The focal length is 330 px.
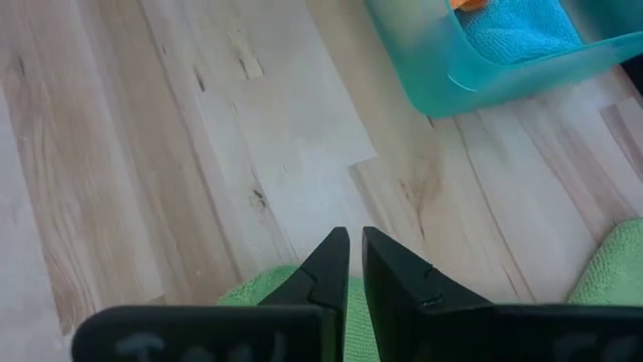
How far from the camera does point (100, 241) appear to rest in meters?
0.154

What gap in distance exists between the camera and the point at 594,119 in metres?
0.235

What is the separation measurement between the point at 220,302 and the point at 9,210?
0.106 meters

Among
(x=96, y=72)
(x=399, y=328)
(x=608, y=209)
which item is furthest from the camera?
(x=608, y=209)

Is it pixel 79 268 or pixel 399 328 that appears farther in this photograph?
pixel 79 268

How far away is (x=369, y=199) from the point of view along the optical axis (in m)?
0.186

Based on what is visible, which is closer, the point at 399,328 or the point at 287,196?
the point at 399,328

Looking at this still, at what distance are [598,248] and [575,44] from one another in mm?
128

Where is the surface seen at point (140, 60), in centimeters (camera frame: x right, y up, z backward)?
(-10.3, 6.8, -18.2)

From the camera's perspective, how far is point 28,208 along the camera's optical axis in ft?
0.499

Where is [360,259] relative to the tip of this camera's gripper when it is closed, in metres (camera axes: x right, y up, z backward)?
(0.010, -0.023, -0.066)

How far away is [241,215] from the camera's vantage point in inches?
6.69

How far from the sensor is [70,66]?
0.174 m

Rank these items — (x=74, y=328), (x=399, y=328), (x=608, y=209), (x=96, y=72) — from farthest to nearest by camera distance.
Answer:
(x=608, y=209), (x=96, y=72), (x=74, y=328), (x=399, y=328)

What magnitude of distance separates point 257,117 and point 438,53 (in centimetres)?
10.6

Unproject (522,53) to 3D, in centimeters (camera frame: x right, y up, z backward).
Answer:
(11.5, 7.4, -18.6)

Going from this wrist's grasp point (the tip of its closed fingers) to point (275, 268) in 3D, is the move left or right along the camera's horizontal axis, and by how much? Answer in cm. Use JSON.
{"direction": "left", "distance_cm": 3.4}

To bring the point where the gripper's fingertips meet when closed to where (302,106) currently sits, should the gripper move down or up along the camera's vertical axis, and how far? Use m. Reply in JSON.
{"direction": "up", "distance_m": 0.064}

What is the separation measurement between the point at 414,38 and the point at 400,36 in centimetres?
1.4

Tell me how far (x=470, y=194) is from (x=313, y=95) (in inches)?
4.46

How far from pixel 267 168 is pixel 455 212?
11.3 cm

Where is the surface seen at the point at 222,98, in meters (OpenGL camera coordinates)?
(-0.057, 0.048, -0.186)

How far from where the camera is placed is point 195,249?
16.1cm

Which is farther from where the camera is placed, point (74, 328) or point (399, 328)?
point (74, 328)

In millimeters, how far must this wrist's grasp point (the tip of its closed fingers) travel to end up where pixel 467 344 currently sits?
65

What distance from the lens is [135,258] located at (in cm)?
15.5

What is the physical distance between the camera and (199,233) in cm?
16.3
